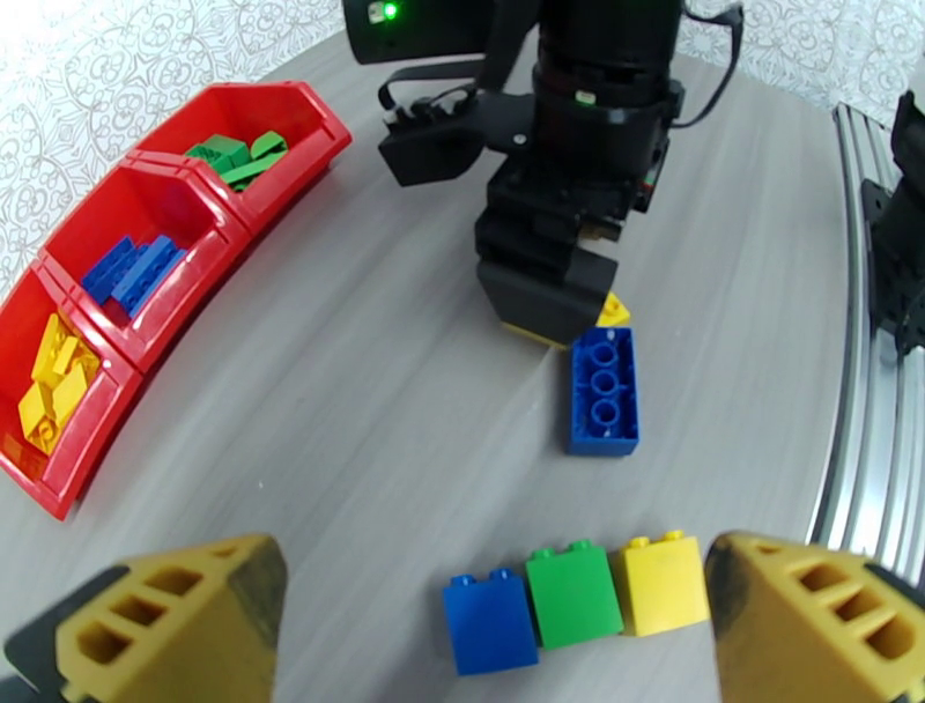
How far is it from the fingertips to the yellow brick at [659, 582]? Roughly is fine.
113 mm
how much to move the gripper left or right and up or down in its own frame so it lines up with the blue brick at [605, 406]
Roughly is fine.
right: 56 mm, down: 47 mm
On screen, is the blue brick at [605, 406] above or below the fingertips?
above
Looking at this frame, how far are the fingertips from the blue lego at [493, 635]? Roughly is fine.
95 mm
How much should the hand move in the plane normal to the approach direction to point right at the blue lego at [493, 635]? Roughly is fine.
right: 1 mm, down: 90 mm
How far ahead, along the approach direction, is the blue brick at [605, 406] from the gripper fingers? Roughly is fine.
126 mm
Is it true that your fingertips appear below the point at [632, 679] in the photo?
no
